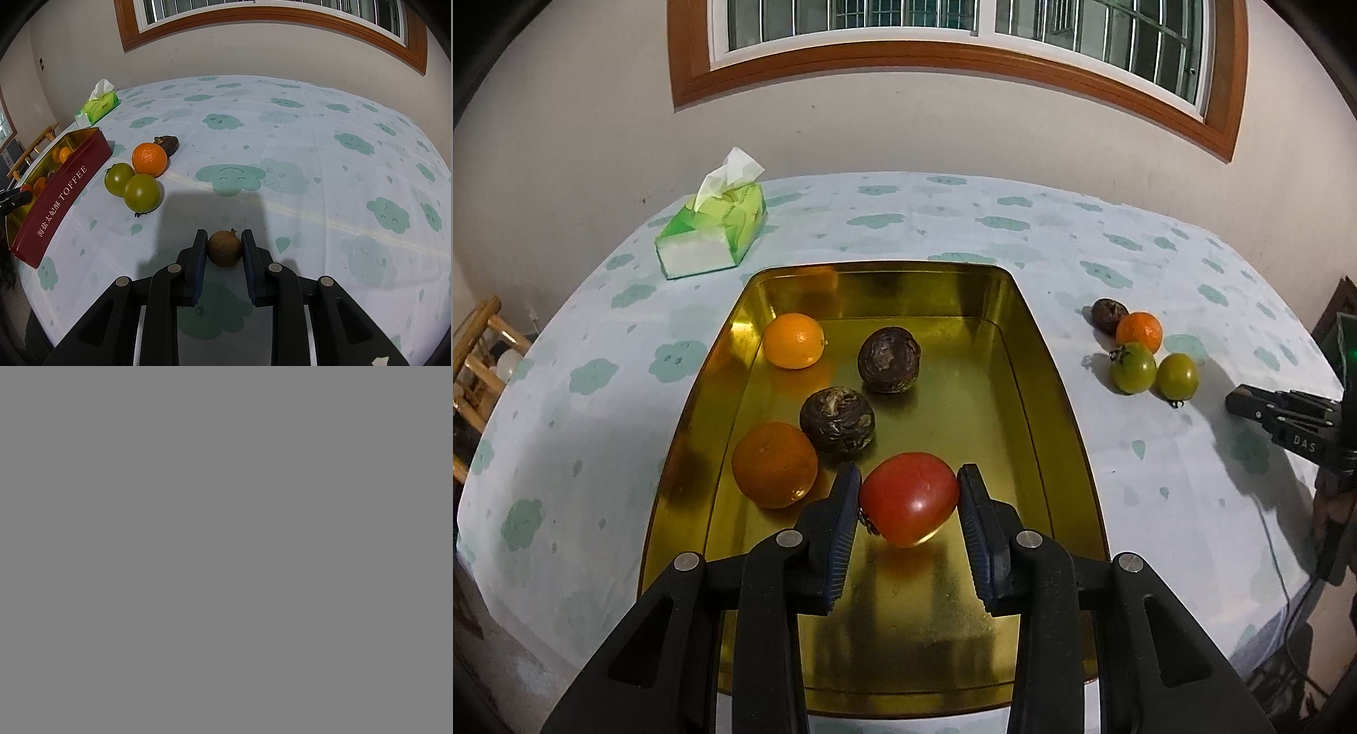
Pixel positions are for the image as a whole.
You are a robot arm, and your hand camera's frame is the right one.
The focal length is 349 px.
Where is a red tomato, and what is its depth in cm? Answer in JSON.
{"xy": [908, 496], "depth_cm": 9.9}
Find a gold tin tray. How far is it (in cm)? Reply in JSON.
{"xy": [1046, 362], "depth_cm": 16.5}
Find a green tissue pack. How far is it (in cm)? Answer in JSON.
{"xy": [714, 237], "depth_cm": 28.8}
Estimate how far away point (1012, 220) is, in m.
0.401
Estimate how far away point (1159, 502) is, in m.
0.160
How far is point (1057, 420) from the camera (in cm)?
15.4
